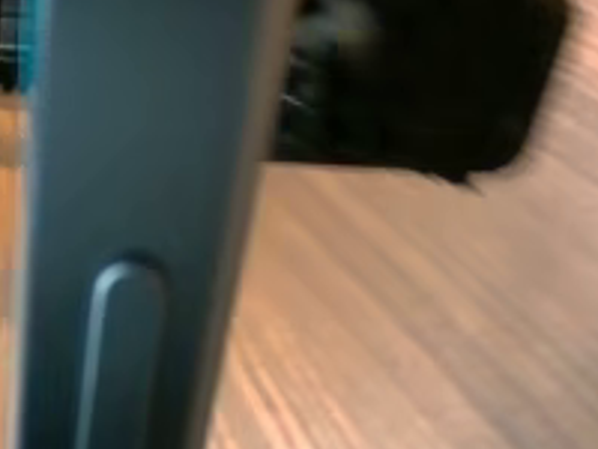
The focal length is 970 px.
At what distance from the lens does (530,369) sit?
279mm

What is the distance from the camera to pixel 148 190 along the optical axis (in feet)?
0.147

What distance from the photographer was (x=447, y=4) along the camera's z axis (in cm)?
8.5

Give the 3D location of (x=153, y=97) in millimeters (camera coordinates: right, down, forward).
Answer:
(-7, -6, 43)

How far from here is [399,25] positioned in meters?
0.087

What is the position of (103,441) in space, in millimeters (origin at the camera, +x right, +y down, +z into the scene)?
(-10, 11, 50)

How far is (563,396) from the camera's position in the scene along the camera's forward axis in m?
0.269

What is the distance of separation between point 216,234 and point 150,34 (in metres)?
0.010

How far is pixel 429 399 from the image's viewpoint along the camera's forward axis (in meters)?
0.299

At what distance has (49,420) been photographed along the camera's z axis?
0.049 meters

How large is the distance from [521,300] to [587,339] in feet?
0.077

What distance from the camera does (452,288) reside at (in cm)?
30.7

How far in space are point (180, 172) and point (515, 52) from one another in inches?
1.75

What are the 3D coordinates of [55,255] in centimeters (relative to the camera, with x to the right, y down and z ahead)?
(-1.2, 0.1, 4.6)

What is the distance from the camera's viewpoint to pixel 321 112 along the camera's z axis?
0.094 metres
